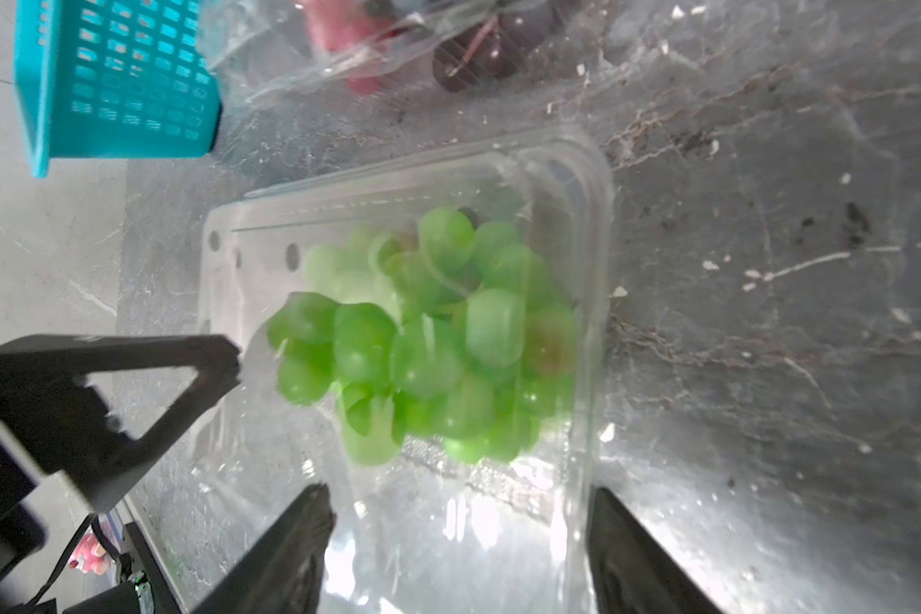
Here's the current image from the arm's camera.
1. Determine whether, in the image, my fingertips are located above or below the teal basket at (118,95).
below
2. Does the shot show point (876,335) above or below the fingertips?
above
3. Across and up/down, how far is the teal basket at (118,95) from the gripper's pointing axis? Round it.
left: 24 cm; up: 8 cm
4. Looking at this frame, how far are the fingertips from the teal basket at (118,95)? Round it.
around 34 cm
